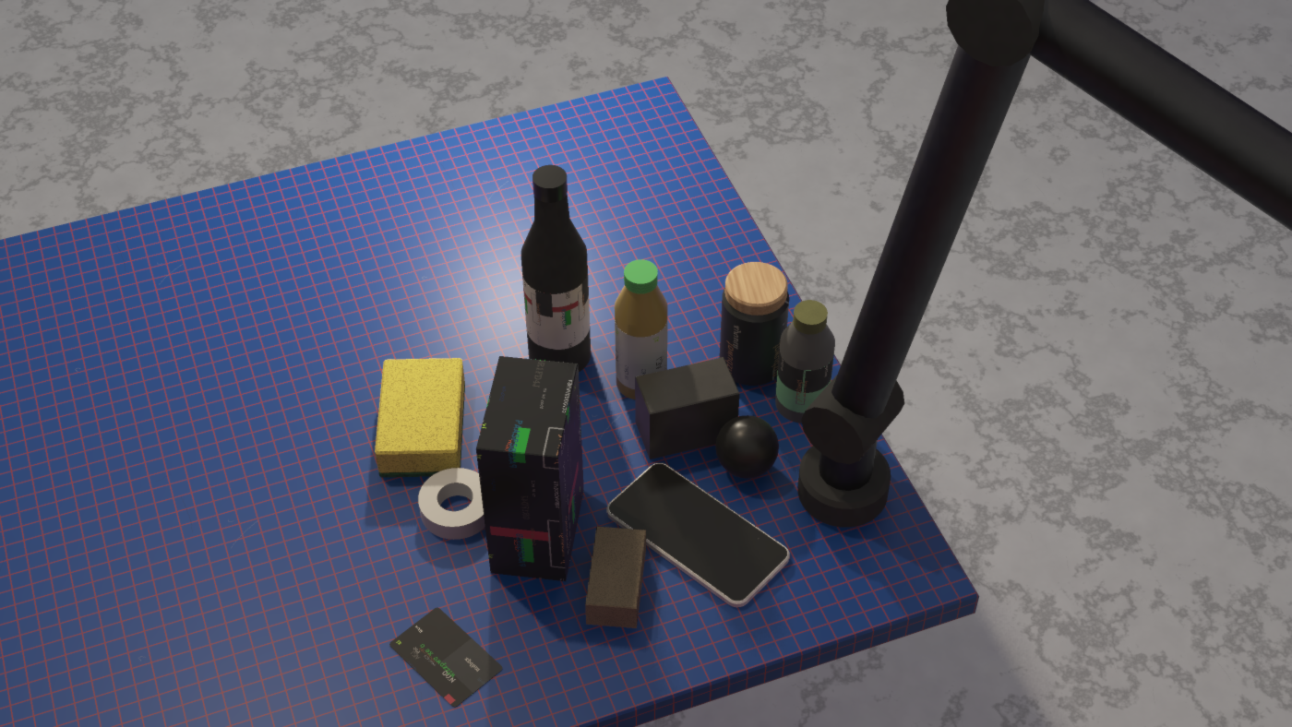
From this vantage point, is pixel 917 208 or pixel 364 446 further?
pixel 364 446

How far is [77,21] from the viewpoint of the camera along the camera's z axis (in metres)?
3.32

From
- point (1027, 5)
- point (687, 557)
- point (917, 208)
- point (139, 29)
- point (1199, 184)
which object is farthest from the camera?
point (139, 29)

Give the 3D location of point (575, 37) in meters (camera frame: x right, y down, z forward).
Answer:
(-0.130, -0.601, 3.282)

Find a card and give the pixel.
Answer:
(446, 657)

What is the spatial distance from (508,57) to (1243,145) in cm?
230.5

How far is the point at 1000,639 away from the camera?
7.939ft

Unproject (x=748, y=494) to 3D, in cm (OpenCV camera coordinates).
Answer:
(9.2, 11.8, 160.1)

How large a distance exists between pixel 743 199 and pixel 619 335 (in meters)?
1.41

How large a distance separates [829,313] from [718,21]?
0.76 metres

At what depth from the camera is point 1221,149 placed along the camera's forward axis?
1068mm

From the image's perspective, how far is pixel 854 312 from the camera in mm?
2823

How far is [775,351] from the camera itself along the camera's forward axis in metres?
1.65

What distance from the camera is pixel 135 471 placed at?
1.62 metres

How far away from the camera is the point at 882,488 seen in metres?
1.56

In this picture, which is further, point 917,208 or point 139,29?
point 139,29

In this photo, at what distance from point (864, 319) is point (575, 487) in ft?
1.01

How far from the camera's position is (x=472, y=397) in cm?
167.8
